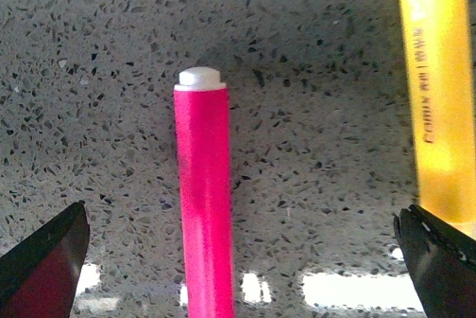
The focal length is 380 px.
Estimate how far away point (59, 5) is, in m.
0.118
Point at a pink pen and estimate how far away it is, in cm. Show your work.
Position in the image: (200, 93)
Edge pixels: (181, 211), (231, 209)
Span in the image = √((231 - 181)² + (211 - 209)²) = 50 px
Physical span ≈ 1.5 cm
Depth = focal length · physical span / span in the image = 380 · 1.5 / 50 = 11.4 cm
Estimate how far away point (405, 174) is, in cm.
11.5
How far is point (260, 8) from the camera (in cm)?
11.0
